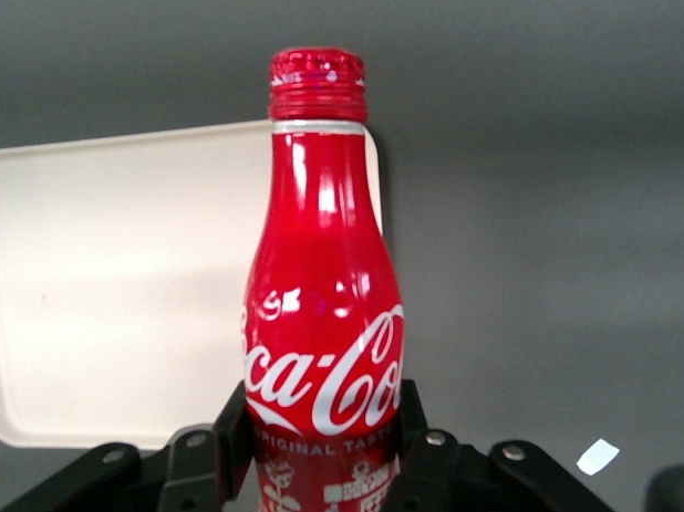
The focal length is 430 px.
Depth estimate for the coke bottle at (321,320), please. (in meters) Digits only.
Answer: 0.106
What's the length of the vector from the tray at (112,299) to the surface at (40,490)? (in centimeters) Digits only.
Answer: 31.7
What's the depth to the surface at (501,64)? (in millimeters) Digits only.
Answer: 307
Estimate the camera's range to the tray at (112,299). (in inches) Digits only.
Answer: 14.8
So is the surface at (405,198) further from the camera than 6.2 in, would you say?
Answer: yes
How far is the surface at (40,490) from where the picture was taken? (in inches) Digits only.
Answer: 3.6
